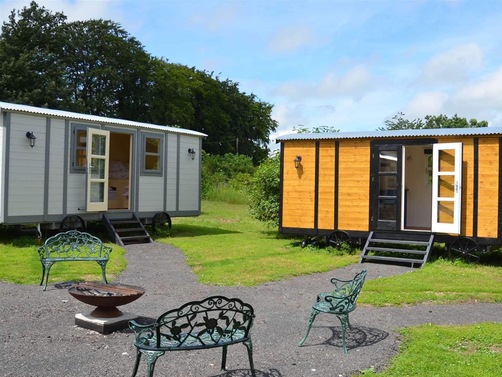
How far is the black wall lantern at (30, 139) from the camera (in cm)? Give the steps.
Edges: (27, 131), (33, 147)
True size: about 36.4 cm
Apparent size = sqrt((33 - 27)^2 + (147 - 131)^2) = 17 px
Focal length: about 520 px
Distance = focal length * true size / apparent size = 520 * 36.4 / 17 = 1113.4 cm
